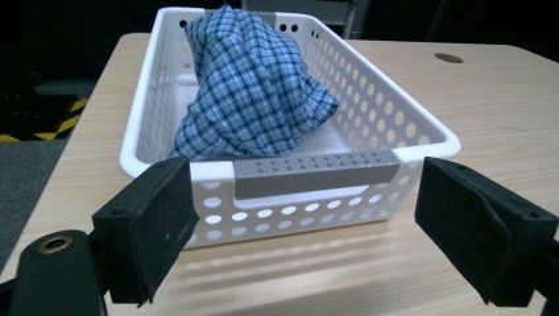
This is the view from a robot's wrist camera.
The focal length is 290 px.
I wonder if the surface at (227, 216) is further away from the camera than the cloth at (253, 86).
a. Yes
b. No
b
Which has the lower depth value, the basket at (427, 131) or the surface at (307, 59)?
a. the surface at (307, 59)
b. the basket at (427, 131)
b
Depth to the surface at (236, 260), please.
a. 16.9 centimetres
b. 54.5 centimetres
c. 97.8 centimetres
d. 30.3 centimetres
a
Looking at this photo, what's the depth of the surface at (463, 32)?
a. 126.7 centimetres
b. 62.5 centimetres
a
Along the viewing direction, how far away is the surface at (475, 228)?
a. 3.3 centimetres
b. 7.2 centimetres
b
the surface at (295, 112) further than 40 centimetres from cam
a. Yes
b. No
b
